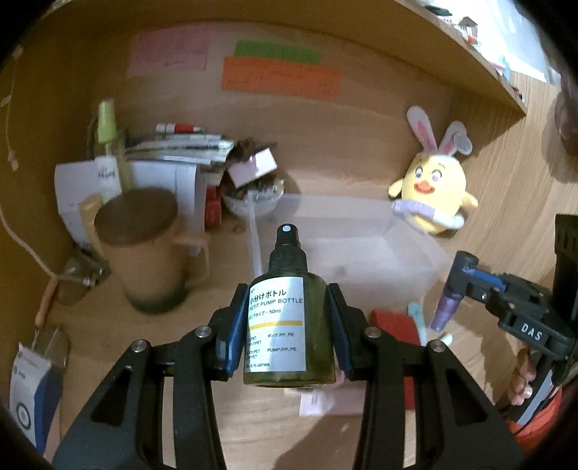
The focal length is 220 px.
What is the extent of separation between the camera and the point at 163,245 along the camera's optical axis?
6.80 inches

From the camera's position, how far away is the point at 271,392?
168 mm

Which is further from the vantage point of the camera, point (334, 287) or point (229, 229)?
point (229, 229)

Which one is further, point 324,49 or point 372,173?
point 372,173

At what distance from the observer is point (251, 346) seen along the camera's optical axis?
0.265 ft

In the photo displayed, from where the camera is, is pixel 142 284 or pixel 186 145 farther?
pixel 186 145

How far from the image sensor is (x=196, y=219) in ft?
0.860

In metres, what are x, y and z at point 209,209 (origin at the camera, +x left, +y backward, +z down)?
(0.120, -0.318, -0.037)

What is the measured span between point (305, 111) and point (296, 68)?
8.4 centimetres

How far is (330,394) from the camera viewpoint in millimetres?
168

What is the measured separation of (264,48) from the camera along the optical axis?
0.273 meters

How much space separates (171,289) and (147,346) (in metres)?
0.159

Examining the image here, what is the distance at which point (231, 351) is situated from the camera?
7.0 cm

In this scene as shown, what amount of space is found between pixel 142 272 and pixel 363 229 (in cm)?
34.3

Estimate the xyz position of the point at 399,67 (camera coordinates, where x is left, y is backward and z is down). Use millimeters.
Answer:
(-227, -320, -343)

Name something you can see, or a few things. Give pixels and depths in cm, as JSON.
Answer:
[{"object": "small bowl", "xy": [249, 195], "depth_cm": 29.2}, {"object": "green pump bottle", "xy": [289, 325], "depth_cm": 8.1}, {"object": "brown lidded mug", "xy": [144, 246], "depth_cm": 15.6}]

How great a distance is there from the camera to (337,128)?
39.1cm

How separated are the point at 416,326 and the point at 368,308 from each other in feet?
0.225
